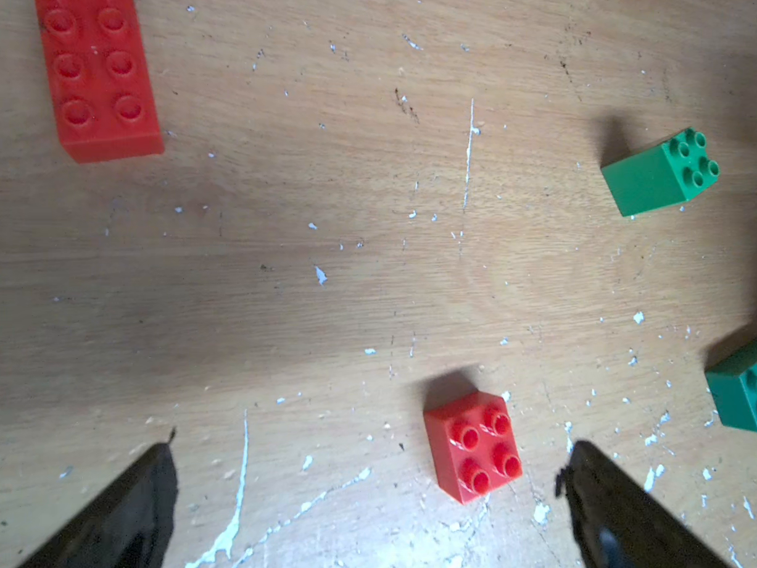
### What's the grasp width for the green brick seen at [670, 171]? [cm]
3 cm

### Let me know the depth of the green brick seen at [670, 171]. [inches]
It's 9 in away.

